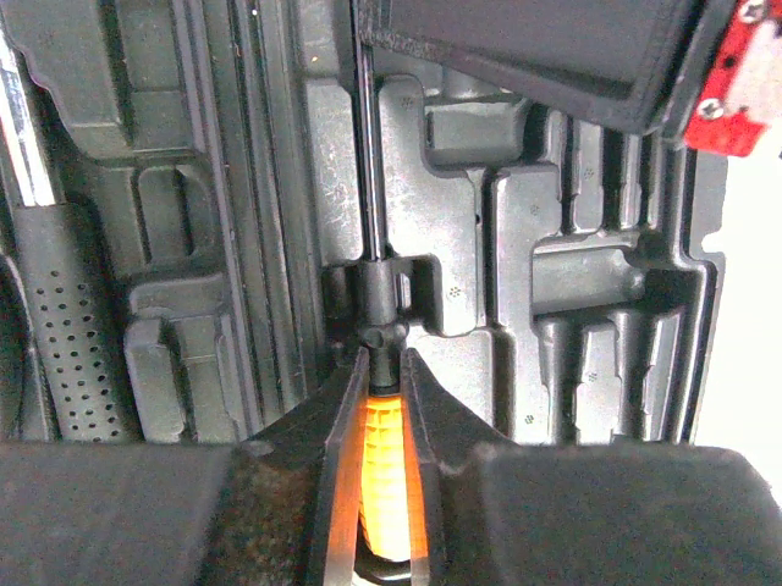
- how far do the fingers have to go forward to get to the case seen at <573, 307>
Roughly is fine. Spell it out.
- twenty-seven millimetres
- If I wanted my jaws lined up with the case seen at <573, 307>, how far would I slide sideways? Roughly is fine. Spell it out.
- sixty-nine millimetres right
